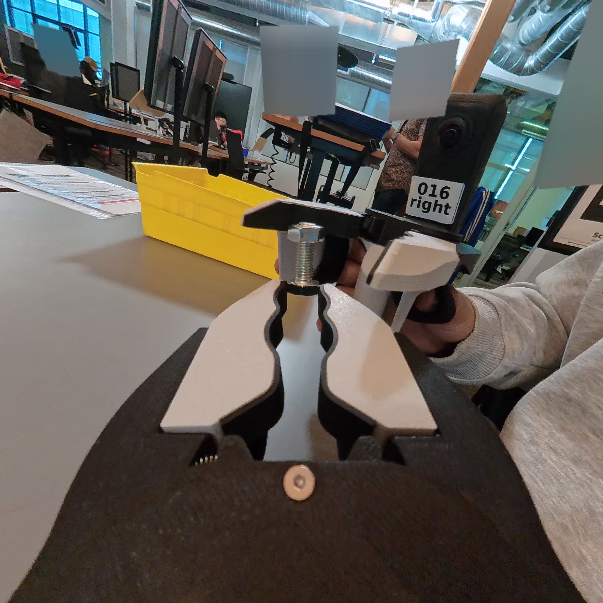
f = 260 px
the silver hex bolt near (304,253) camera depth: 132 millimetres.
depth reading for the spot at (112,156): 4241 millimetres.
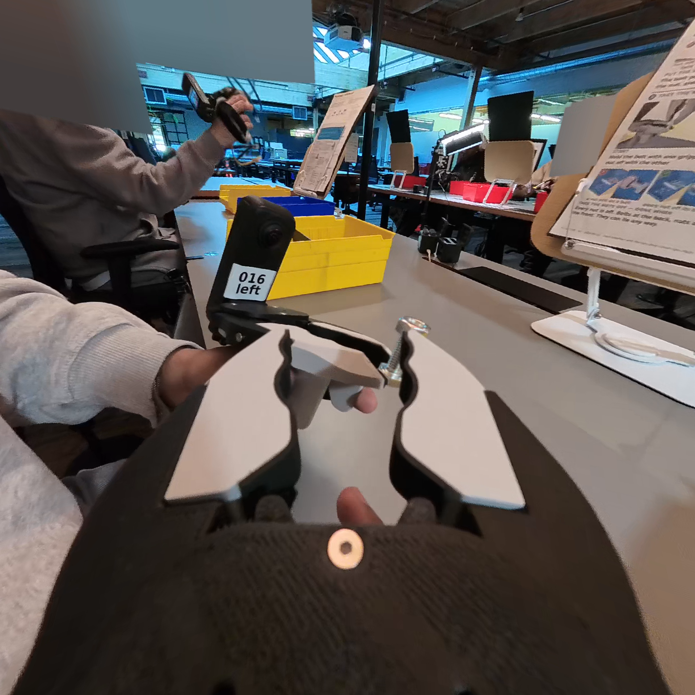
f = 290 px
the white document stand near (601,338) camera depth: 452 millimetres.
depth reading for the spot at (383,322): 477 millimetres.
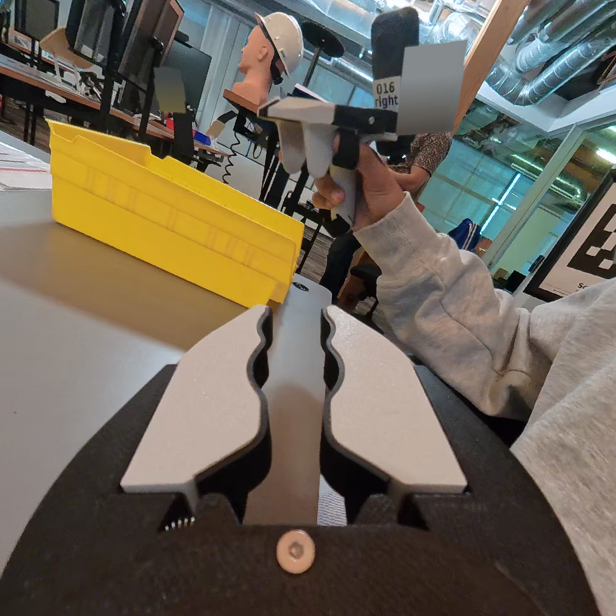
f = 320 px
the grey table near (21,364) camera depth: 189 millimetres.
depth reading for the grey sleeve near (436,302): 397 millimetres.
